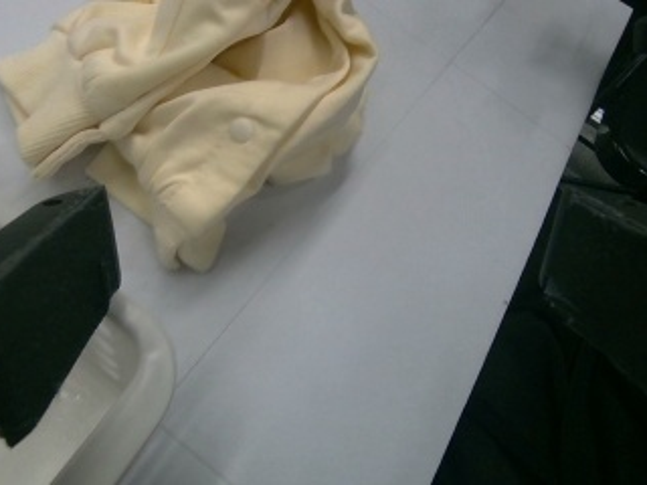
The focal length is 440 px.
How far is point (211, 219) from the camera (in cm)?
16.8
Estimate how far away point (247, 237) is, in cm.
21.2
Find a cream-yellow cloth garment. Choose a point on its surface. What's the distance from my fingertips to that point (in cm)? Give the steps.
Where the fingertips would meet: at (322, 223), depth ≈ 10.8 cm
Cream-yellow cloth garment: at (197, 126), depth ≈ 16.8 cm
Forward = object depth − fingertip depth = 16.8 − 10.8 = 6.0 cm
Right of the fingertips ≈ -4.5 cm
Down from the fingertips ≈ -4.0 cm
Straight-line distance = √(forward² + right² + down²) = √(6.0² + (-4.5)² + (-4.0)²) = 8.5 cm
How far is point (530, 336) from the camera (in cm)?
27.3
